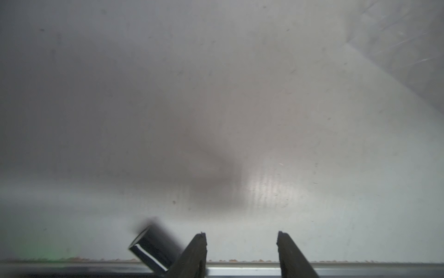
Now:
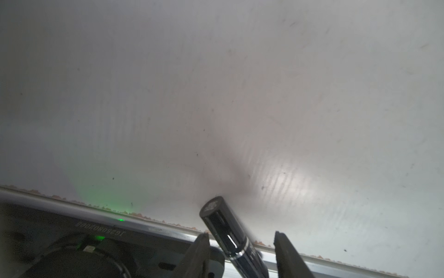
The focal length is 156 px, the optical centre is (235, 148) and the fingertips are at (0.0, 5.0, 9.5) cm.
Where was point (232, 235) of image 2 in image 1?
[164, 258]
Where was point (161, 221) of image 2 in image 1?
[100, 259]
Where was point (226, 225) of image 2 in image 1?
[156, 250]
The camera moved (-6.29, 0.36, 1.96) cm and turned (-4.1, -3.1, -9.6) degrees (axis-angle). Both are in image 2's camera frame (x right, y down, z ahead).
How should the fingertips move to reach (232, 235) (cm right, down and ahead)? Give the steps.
Match in image 1: (164, 258)
Lens distortion: small
Without the rotation = (164, 258) rotated by (4.1, 3.1, 9.6) degrees = (162, 228)
Shift in x = 162 - 232 = -70 px
Pixels from centre = 162 - 235 = -73 px
Depth = (focal length × move right - pixels from centre × move ahead) / shift = (156 × (-6.29) - (-73) × 1.96) / (-70) = (-981.24 - (-143.08)) / (-70) = -838.16 / (-70) = 12.0 cm
Right of the camera ≈ -0.3 cm
Down from the camera ≈ 6.2 cm
From the fingertips = (right, down, depth) - fingertips = (-0.3, 6.2, 12.0) - (0.0, 5.0, 9.5) = (-0.3, 1.2, 2.5) cm
Would the fingertips close on that exact spot? no
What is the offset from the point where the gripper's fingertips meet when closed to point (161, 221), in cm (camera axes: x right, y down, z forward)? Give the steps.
Match in image 1: (100, 259)
Lens distortion: small
Without the rotation = (100, 259) rotated by (4.1, 3.1, 9.6) degrees = (105, 218)
Shift in x = 105 - 161 = -56 px
Pixels from centre = 105 - 235 = -130 px
Depth = (focal length × move right - pixels from centre × move ahead) / shift = (156 × (-6.29) - (-130) × 1.96) / (-56) = (-981.24 - (-254.8)) / (-56) = -726.44 / (-56) = 13.0 cm
Right of the camera ≈ -6.2 cm
Down from the camera ≈ 5.7 cm
From the fingertips = (right, down, depth) - fingertips = (-6.2, 5.7, 13.0) - (0.0, 5.0, 9.5) = (-6.2, 0.7, 3.5) cm
Would the fingertips close on that exact spot? no
